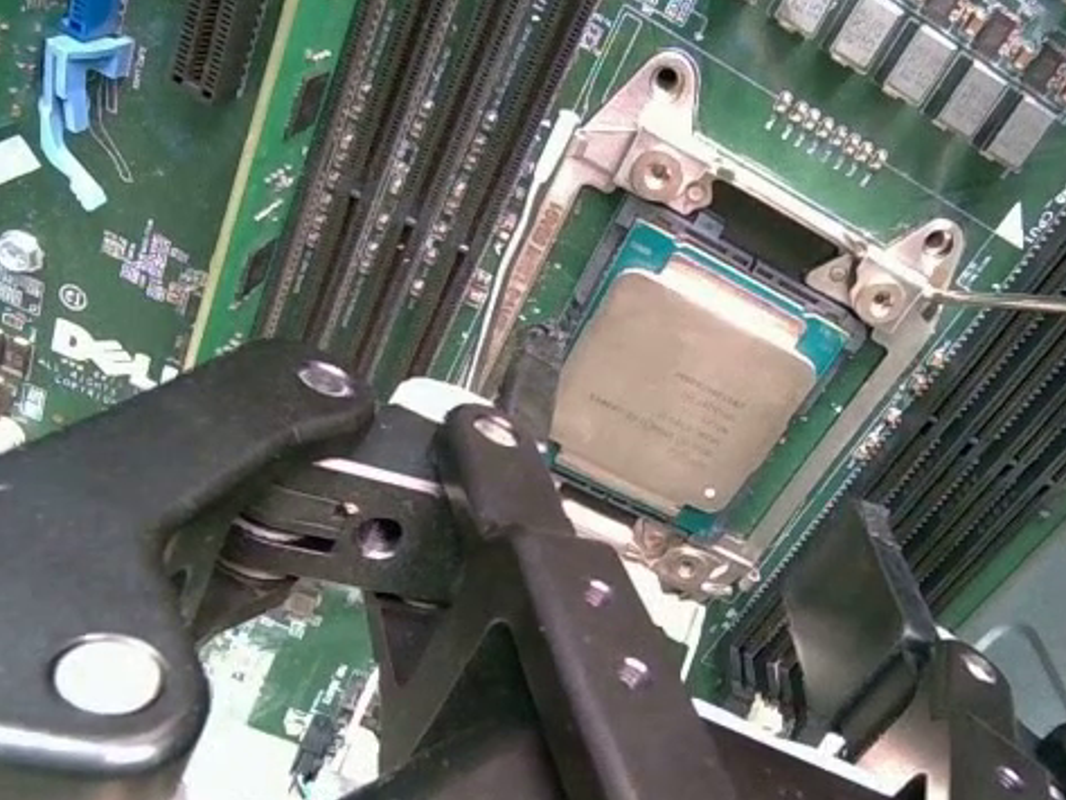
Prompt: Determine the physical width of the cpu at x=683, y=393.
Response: I'd say 4.4 centimetres.

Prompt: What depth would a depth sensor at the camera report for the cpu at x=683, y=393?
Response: Roughly 16.9 centimetres.

